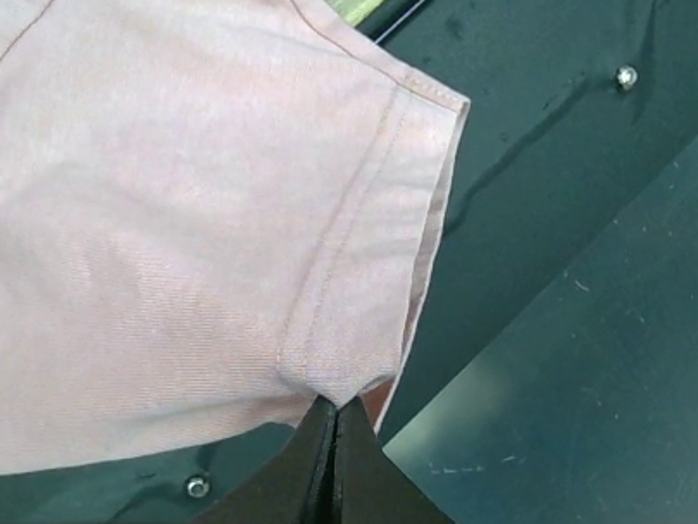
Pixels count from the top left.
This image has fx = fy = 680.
- How far into the scene is the point at <302, 343>, counting from the camera? Round it.
- 9 in
- Compare the point at <586, 392> with the point at <307, 247>: which one is closer to the camera?
- the point at <307, 247>
- Estimate how far from the lens the point at <626, 333> is. Round it.
- 12 in
- Give the depth of the point at <166, 368> relative to the camera. Round it.
- 9 in
- Could you estimate how far the point at <138, 392> is from the camera? Round it.
- 9 in
- Estimate the camera's range to the point at <679, 430>. Round it.
- 13 in
- How far from the point at <586, 392> is the point at <679, 430>? Round it.
- 3 in
- Distance of the point at <138, 392> relative to the point at <307, 247>? Round it.
- 3 in
